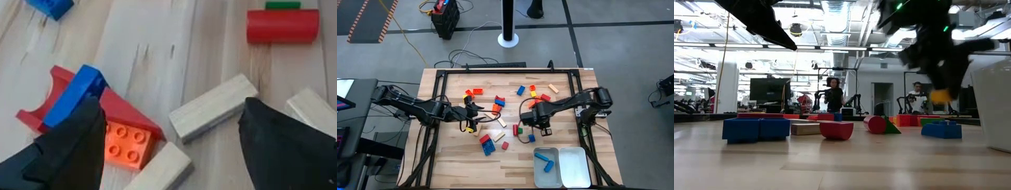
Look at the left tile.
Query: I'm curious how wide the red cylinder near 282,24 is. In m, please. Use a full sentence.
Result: The red cylinder near 282,24 is approximately 0.029 m in width.
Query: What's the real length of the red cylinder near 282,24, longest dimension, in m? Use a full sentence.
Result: Along its longest axis, the red cylinder near 282,24 measures 0.060 m.
